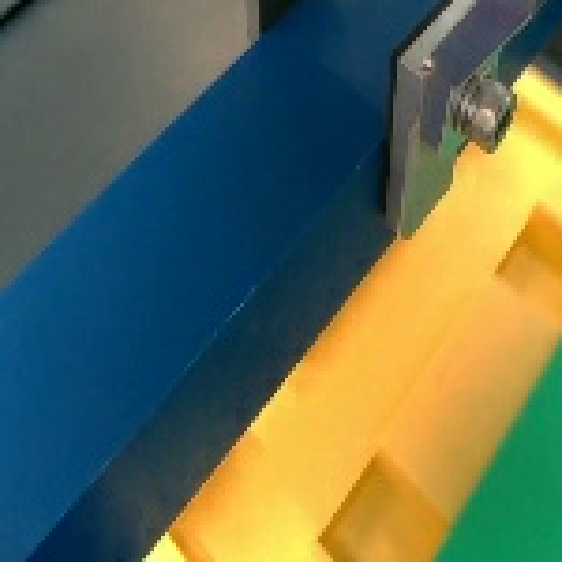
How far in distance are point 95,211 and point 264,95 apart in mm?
44

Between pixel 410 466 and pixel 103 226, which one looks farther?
pixel 410 466

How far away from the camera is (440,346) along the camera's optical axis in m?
0.23

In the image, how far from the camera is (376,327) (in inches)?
9.17

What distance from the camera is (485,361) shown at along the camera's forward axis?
21.3 cm

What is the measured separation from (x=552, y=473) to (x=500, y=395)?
0.04m

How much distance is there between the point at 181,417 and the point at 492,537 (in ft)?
0.33

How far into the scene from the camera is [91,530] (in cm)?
11.4

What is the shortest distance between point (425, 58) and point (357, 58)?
0.03 meters

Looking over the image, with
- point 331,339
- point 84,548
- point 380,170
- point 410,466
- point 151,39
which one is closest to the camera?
point 84,548

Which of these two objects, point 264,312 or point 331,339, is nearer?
point 264,312

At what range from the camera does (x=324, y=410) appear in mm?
223

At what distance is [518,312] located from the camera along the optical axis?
0.716ft

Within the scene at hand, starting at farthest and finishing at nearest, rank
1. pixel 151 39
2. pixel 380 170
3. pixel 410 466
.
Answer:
pixel 151 39 > pixel 410 466 > pixel 380 170

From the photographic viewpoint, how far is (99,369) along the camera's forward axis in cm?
11.6

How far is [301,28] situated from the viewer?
0.15m

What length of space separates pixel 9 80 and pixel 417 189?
0.32 meters

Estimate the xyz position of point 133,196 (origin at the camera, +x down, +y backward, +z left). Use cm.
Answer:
(-1.4, -13.2, 3.3)

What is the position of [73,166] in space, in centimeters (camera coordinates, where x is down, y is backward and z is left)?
(-4.9, -33.8, 11.8)

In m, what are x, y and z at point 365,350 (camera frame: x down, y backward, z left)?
(0.020, -0.230, -0.033)

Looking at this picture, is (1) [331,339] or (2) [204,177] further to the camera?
(1) [331,339]

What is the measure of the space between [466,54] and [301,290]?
0.05 m

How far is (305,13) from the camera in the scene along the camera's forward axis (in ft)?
0.50
